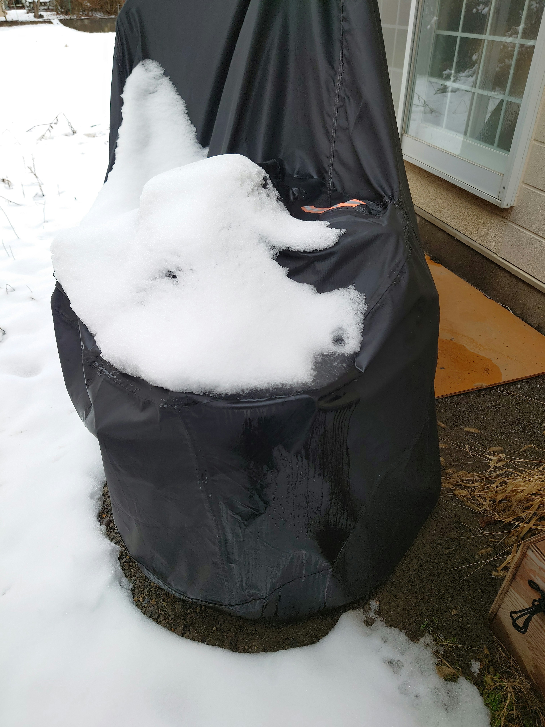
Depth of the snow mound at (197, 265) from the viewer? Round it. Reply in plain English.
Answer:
The range from the camera to the snow mound at (197, 265) is 1.08m.
